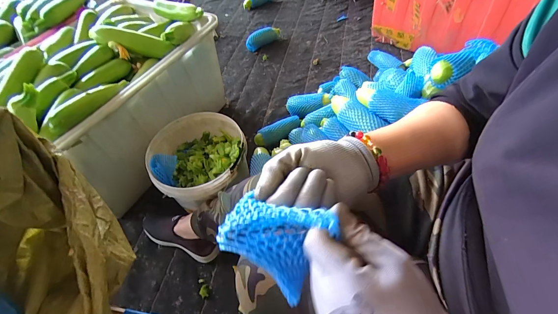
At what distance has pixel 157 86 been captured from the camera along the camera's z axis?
2.605ft

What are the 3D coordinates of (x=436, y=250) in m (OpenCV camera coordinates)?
(0.205, 0.122, 0.364)

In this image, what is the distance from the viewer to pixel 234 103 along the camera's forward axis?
3.863 feet

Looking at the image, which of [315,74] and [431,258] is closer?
[431,258]

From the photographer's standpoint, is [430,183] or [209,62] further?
[209,62]

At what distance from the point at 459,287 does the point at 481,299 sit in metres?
0.021

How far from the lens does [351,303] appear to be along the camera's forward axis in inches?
7.55

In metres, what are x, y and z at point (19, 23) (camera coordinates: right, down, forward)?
(-0.901, -0.464, 0.972)

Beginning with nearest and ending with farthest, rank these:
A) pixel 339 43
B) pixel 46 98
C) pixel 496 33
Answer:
pixel 46 98 < pixel 496 33 < pixel 339 43

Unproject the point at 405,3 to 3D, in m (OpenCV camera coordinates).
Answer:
(0.518, -0.628, 1.147)

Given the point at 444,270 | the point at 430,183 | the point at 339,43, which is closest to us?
the point at 444,270

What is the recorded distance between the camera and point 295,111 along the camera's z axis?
104.4 centimetres

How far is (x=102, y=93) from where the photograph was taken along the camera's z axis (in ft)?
2.300

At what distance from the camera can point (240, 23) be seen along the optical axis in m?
1.608

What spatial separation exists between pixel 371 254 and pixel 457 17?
116.6cm

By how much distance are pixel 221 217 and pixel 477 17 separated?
1.081m

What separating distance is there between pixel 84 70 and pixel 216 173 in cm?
51.7

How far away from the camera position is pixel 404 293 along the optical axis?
0.202 meters

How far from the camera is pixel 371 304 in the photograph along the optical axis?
19.1 centimetres

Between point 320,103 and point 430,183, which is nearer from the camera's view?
point 430,183

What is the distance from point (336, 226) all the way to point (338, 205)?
18mm

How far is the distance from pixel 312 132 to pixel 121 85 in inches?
21.13

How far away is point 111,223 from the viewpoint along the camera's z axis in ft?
1.507
